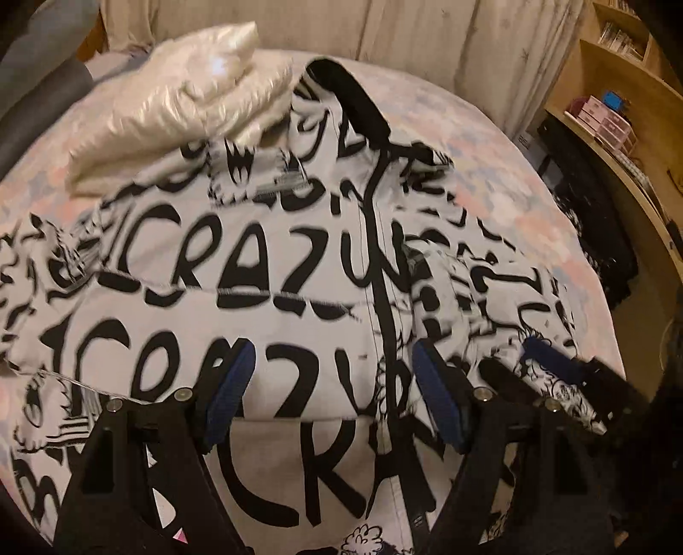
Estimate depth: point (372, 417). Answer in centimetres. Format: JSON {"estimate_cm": 17.2}
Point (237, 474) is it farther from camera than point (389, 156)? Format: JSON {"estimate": false}
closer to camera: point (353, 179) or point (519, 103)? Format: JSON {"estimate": "point (353, 179)"}
